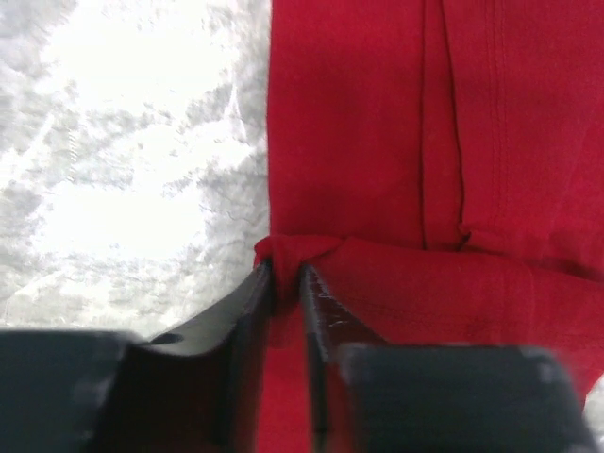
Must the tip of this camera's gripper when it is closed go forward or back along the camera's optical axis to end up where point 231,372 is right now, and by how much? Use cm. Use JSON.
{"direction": "back", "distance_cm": 8.2}

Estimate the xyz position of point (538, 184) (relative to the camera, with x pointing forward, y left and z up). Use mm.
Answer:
(176, -114, 21)

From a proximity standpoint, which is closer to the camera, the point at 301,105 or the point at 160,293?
the point at 301,105

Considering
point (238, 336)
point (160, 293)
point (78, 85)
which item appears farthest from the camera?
point (160, 293)

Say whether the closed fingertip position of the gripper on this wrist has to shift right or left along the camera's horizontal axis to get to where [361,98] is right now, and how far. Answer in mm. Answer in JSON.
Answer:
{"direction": "right", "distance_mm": 33}

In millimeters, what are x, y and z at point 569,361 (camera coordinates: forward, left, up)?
(192, -142, -70)

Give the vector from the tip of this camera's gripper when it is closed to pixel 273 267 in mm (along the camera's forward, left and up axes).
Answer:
(5, 6, 2)

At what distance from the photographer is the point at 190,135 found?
0.162 meters

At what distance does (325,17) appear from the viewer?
14.8 cm

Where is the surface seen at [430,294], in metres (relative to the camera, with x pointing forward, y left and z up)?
(0.168, -0.059, -0.030)

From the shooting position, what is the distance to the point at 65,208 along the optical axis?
16.5cm

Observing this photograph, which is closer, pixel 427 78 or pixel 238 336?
pixel 238 336

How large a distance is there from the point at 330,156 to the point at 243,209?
0.048m

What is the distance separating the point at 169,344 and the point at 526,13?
186 millimetres

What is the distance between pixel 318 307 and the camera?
9.8 cm

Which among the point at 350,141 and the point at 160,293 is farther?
the point at 160,293

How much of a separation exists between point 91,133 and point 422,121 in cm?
14.5

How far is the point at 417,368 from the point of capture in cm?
3.2

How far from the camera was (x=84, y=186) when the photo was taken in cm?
16.3

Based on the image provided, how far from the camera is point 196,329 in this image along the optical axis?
8.1 centimetres

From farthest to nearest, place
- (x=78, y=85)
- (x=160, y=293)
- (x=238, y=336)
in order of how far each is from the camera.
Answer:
(x=160, y=293)
(x=78, y=85)
(x=238, y=336)

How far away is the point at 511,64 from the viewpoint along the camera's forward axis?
0.160 meters

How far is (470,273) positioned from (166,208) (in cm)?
14.5

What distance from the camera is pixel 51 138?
0.155 metres

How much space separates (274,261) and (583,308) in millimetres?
160

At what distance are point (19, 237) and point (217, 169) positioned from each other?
9.6cm

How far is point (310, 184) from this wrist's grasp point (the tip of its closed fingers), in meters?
0.043
